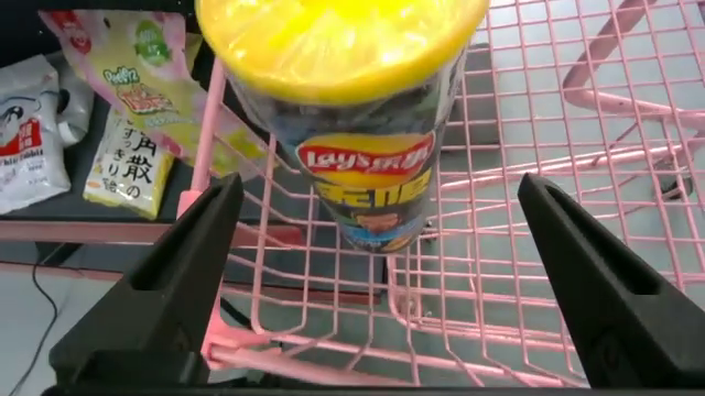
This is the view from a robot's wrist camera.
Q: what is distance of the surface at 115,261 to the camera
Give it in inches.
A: 39.8 inches
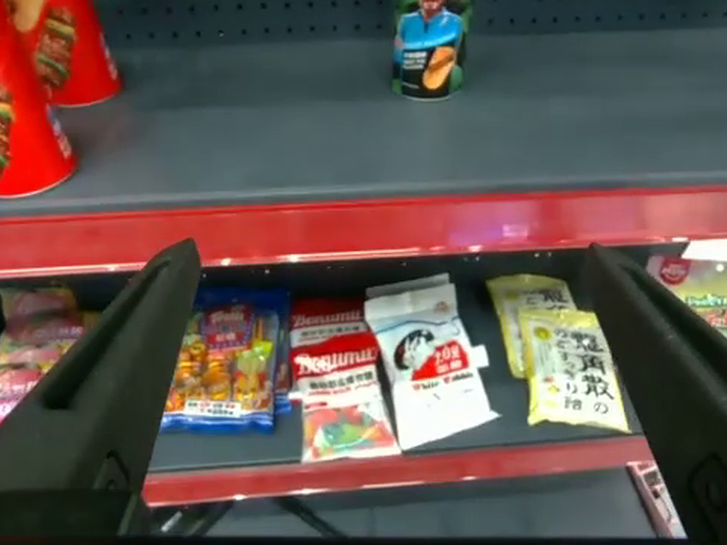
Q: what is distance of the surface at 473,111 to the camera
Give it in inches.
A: 16.6 inches
